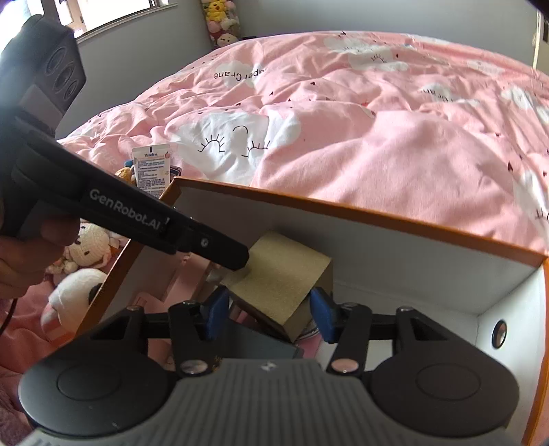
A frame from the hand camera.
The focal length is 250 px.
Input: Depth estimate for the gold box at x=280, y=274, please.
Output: about 173 millimeters
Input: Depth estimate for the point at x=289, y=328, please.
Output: about 161 millimeters
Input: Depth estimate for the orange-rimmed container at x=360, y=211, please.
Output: about 143 millimeters
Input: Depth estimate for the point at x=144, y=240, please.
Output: about 95 millimeters
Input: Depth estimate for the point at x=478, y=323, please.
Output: about 170 millimeters
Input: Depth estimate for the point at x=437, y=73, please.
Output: about 527 millimeters
